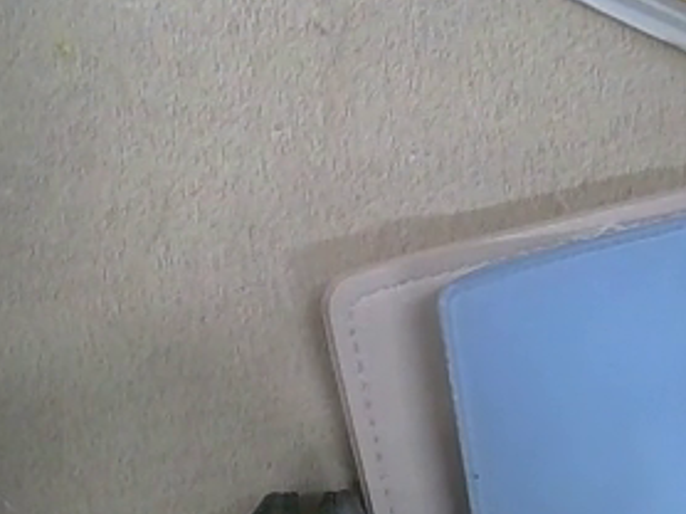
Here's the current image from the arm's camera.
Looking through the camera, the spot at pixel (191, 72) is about 5 inches away.
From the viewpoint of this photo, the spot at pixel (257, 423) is 6 inches away.
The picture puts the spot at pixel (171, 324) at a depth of 6 inches.
